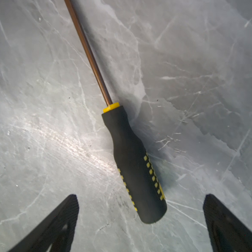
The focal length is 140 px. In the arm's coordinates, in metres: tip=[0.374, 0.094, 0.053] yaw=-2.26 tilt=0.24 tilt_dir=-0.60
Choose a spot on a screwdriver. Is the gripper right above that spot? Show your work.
Screwdriver: at (131, 155)
Spot straight below the gripper: (143, 186)
Error right in the image: about -0.009 m
Error up in the image: about 0.022 m
Image right, in the arm's axes = (cos(yaw), sin(yaw)) = (cos(-2.26), sin(-2.26)) = (-0.636, -0.772)
Image up, in the arm's axes = (-sin(yaw), cos(yaw)) = (0.772, -0.636)
Move = error right * image right + error up * image up = -0.009 * (-0.636, -0.772) + 0.022 * (0.772, -0.636) = (0.023, -0.007) m
Target = tip + move = (0.374, 0.094) + (0.023, -0.007) = (0.397, 0.087) m
Distance to move = sqrt(0.023^2 + (-0.007)^2) = 0.024 m
Lined up (within 0.02 m)? 0.024 >= 0.02, so no
